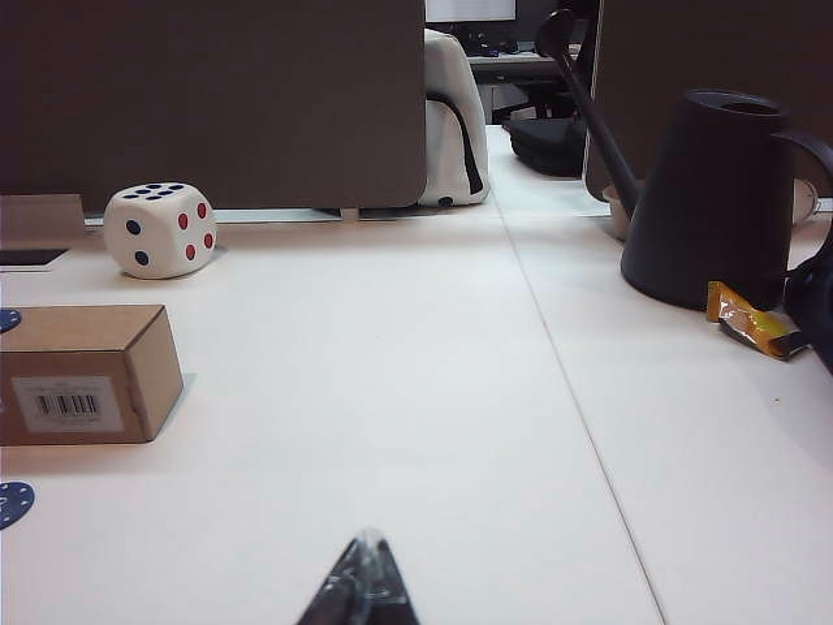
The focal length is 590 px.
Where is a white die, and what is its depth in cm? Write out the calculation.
Location: (160, 227)
Edge pixels: (159, 182), (159, 277)
Span in the image = 277 - 182 = 95 px
Actual span ~ 10.2 cm
Distance = focal length * actual span / span in the image = 590 * 10.2 / 95 = 63.3 cm
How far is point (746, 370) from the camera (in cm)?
44.7
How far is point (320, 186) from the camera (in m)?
0.754
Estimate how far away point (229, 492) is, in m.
0.335
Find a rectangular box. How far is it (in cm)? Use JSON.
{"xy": [91, 374], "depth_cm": 35.5}
